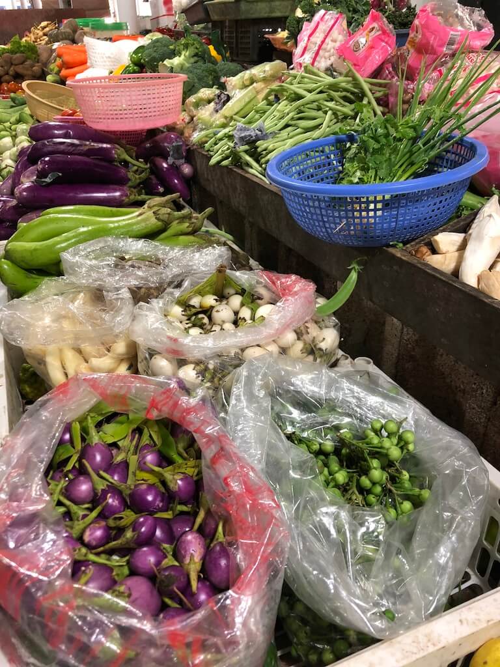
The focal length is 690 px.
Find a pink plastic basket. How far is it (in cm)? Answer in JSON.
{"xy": [129, 101], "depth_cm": 162.6}
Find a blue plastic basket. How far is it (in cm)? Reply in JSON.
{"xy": [372, 200], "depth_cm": 95.9}
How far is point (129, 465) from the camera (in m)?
0.848
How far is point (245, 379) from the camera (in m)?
0.916
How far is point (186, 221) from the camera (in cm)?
132.3
